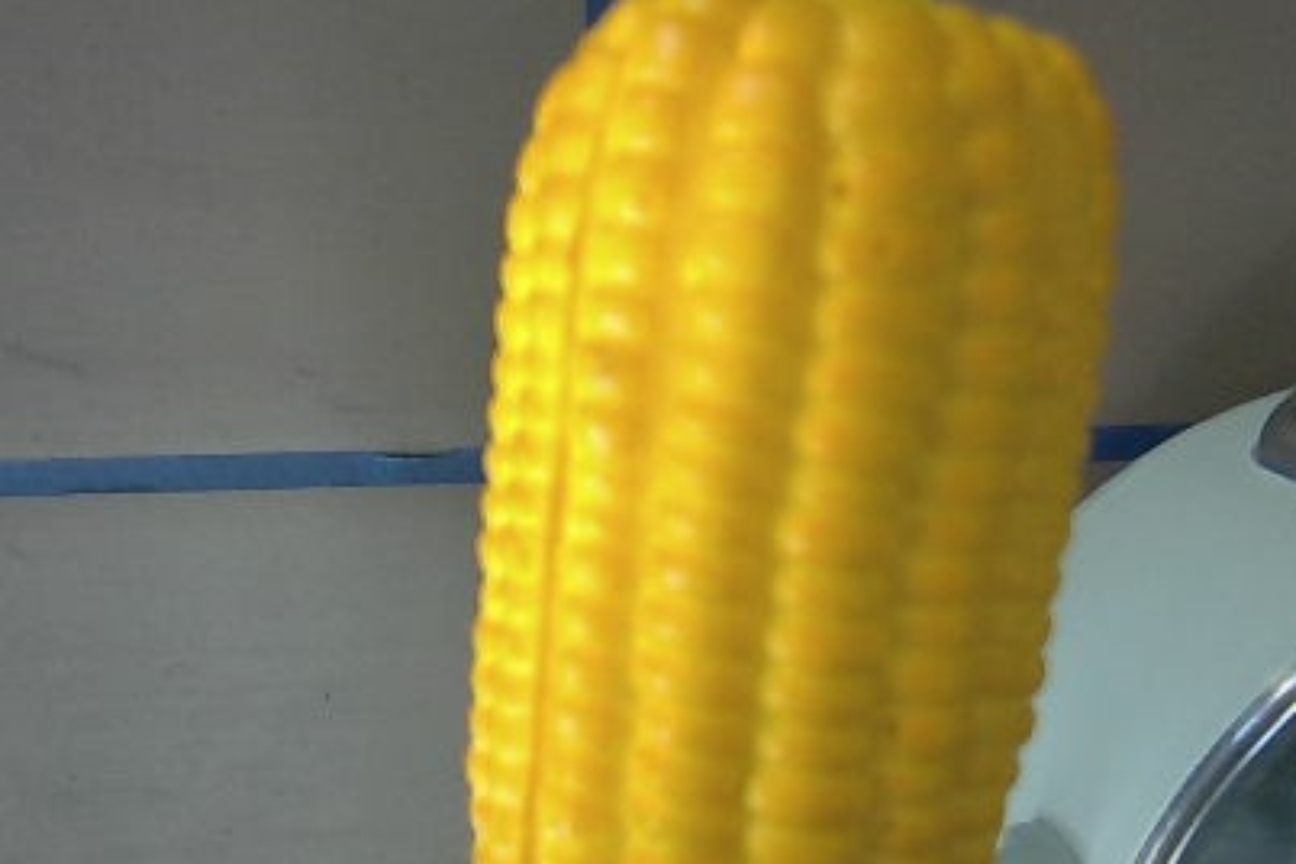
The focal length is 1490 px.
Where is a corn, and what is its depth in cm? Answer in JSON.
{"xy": [807, 269], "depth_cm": 10.2}
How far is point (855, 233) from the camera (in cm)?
10.1
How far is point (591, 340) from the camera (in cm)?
11.0
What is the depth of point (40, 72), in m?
0.367
